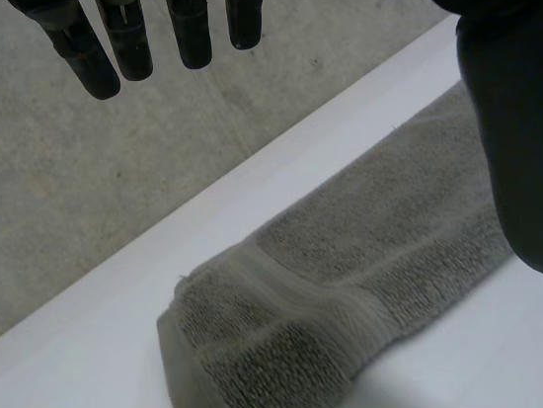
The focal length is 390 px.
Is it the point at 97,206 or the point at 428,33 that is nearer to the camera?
the point at 97,206

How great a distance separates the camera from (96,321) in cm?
43.3

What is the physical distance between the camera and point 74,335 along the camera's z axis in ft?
1.400

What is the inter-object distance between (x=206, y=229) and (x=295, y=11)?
0.460 meters

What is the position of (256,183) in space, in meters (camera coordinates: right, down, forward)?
(-0.023, -0.030, 0.561)

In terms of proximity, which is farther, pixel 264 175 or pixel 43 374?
pixel 264 175

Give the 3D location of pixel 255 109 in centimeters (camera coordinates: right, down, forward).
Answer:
(-3.0, -17.2, 69.7)

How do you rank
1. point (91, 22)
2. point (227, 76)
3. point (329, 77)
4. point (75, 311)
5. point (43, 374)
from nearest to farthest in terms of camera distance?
point (43, 374) < point (75, 311) < point (91, 22) < point (227, 76) < point (329, 77)

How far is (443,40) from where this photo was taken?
724 millimetres

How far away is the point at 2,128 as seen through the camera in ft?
1.706

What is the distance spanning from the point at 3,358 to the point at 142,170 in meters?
0.314

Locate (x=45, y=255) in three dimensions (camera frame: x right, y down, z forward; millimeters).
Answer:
(-338, 77, 566)

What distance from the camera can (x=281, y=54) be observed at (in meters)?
0.707

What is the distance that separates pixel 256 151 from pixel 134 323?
403 mm

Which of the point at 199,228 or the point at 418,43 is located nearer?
the point at 199,228

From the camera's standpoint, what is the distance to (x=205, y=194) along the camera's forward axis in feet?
2.090

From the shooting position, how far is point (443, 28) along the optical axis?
0.810m

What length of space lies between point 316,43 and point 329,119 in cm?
18.5

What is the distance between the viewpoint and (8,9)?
505mm

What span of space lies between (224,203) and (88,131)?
23.6 cm

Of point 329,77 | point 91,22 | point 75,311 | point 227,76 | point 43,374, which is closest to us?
point 43,374

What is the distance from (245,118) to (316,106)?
155mm

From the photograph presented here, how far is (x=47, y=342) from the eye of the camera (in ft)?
1.467
